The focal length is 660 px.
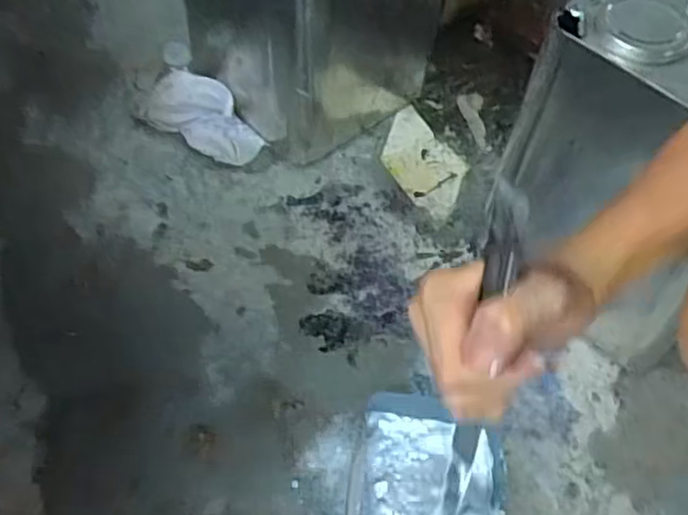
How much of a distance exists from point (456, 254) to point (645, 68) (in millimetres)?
299

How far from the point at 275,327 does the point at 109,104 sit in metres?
0.401

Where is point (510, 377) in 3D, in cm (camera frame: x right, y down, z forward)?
(7.4, 5.3, 29.3)

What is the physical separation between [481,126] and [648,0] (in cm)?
33.5

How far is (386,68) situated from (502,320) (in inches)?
25.46

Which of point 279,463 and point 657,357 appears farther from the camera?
point 657,357

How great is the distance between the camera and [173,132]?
0.828 m

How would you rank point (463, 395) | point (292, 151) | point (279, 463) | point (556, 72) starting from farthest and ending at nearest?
point (292, 151)
point (279, 463)
point (556, 72)
point (463, 395)

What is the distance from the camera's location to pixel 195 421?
63.1 centimetres

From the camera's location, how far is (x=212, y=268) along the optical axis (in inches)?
28.53

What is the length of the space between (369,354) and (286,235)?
0.172m

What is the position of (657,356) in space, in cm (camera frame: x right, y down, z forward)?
(32.1, 10.2, 67.3)

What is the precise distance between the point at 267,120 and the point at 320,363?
1.029 ft

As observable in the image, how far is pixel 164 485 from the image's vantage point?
0.594 metres

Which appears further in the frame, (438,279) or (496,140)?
(496,140)

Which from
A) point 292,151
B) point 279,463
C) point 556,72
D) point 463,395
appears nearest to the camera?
point 463,395

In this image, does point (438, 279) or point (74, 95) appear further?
point (74, 95)

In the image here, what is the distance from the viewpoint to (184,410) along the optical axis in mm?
635

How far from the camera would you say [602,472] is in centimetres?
62.0

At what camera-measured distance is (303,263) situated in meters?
0.735

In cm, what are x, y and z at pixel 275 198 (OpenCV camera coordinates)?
(-8.2, -7.1, 78.5)

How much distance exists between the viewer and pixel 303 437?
2.055 ft

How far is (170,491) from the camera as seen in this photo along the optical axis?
592mm
